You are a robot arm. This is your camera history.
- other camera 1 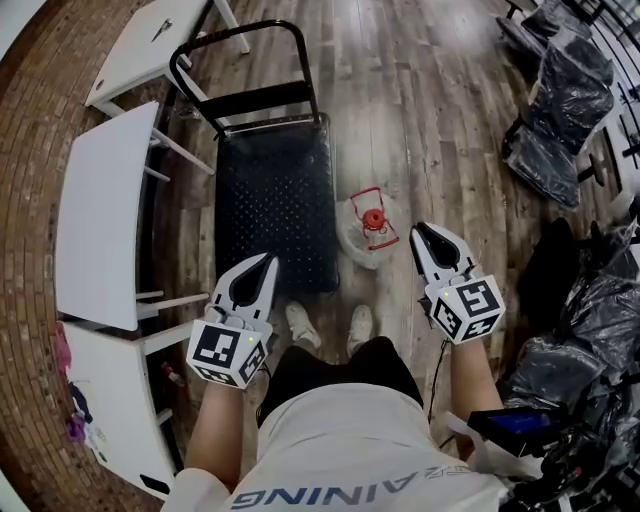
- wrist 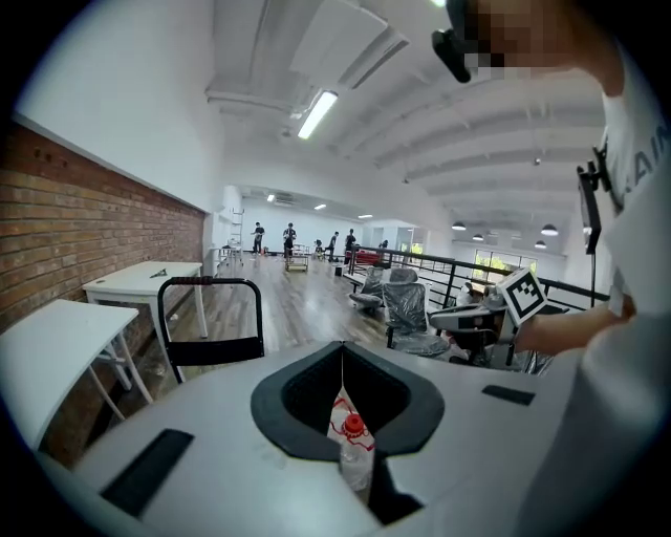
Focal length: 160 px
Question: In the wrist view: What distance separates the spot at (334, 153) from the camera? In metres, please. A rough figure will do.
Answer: 3.6

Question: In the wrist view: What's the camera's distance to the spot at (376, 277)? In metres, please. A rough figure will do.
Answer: 2.6

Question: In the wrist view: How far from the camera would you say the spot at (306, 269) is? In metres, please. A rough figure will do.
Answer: 4.8

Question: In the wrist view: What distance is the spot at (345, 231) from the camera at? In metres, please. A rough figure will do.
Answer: 5.0

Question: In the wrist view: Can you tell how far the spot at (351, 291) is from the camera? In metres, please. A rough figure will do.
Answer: 3.4

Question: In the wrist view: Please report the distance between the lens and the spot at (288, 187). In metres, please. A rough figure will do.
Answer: 3.3

